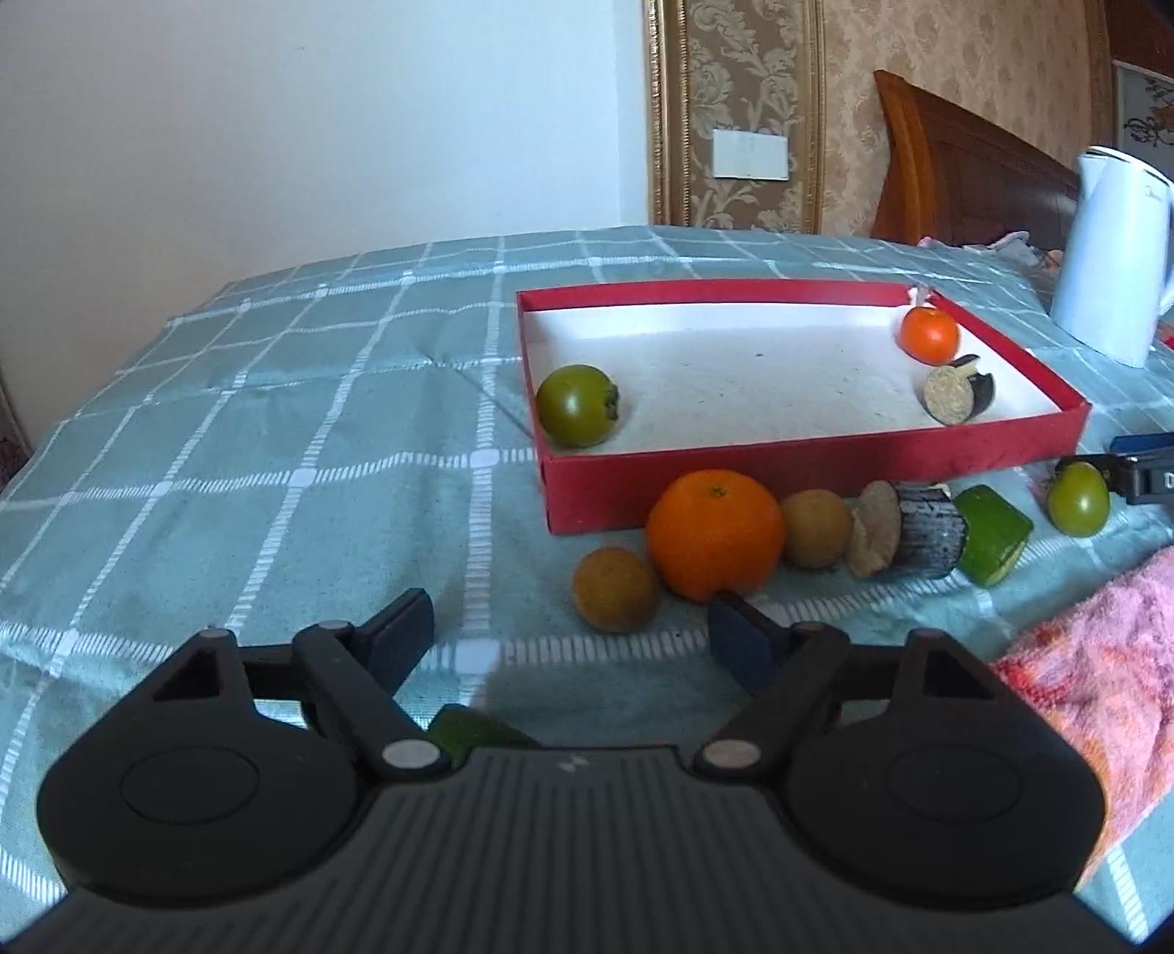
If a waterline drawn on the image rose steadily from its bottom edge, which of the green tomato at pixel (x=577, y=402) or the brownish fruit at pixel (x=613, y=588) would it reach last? the green tomato
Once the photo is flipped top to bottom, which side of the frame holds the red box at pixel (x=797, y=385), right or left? right
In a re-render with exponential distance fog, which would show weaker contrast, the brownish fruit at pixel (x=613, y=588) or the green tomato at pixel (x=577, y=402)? the green tomato
